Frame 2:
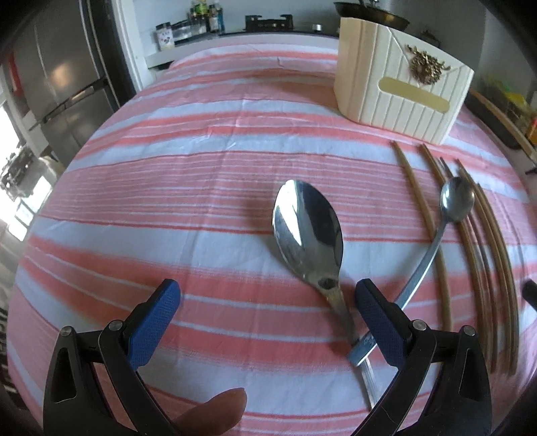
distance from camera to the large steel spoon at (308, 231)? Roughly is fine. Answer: 118 mm, roughly.
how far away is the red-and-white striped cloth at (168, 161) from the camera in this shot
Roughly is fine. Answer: 177 mm.
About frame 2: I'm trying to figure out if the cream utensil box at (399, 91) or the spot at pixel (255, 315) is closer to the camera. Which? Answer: Looks like the spot at pixel (255, 315).
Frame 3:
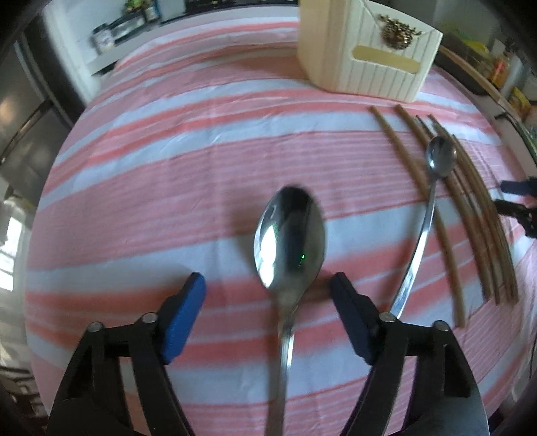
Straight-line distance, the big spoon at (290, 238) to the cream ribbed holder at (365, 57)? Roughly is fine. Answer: Roughly 208 mm.
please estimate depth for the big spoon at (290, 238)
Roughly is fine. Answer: Depth: 119 mm.
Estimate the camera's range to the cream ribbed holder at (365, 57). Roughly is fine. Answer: The camera is 148 mm from the cream ribbed holder at (365, 57).
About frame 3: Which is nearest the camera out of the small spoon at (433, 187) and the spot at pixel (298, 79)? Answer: The small spoon at (433, 187) is closer to the camera.
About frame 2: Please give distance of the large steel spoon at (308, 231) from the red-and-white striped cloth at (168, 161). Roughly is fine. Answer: It comes to 147 mm.
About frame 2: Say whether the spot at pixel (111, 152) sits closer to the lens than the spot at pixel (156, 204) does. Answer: No
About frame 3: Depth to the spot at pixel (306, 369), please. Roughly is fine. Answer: Close to 96 mm.
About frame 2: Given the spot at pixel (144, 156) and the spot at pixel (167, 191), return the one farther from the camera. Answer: I'd go with the spot at pixel (144, 156).
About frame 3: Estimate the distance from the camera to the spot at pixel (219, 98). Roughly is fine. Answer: Approximately 194 mm.
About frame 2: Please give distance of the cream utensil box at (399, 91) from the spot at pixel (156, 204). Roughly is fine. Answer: ~262 mm
